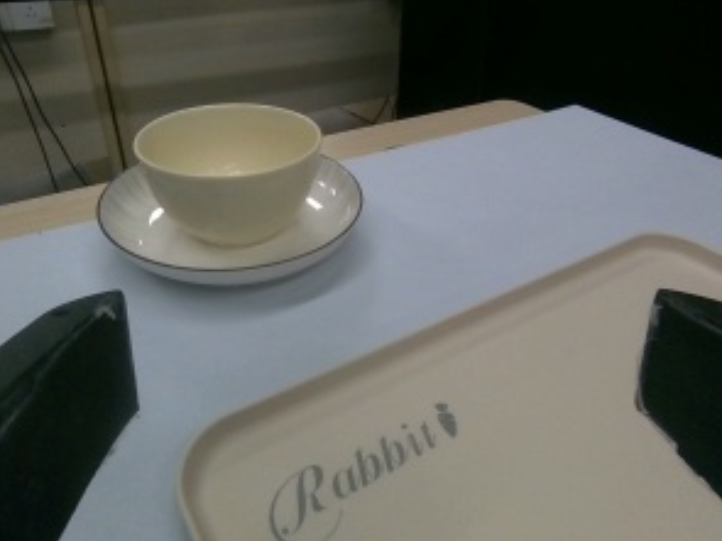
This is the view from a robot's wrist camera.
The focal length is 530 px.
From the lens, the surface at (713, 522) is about 22.6 cm away.
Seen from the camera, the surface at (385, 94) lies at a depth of 185.8 cm.
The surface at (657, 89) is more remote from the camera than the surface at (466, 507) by 70.8 cm.
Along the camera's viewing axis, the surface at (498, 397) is 27.0 cm out.
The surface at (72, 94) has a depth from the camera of 126.4 cm.
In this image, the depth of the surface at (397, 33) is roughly 176.2 cm.
